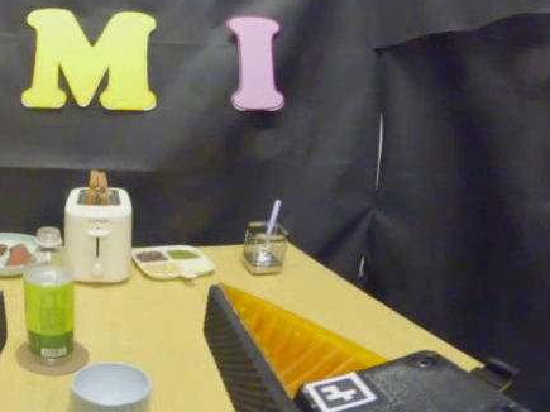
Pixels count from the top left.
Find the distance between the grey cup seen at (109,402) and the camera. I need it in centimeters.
30
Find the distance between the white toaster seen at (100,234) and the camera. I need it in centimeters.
67
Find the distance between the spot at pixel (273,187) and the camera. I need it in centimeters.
118
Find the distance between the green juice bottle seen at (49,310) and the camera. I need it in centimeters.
42
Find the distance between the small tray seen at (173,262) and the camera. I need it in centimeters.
84
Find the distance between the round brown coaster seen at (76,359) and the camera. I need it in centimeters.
46
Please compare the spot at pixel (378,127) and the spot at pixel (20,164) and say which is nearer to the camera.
spot at pixel (20,164)
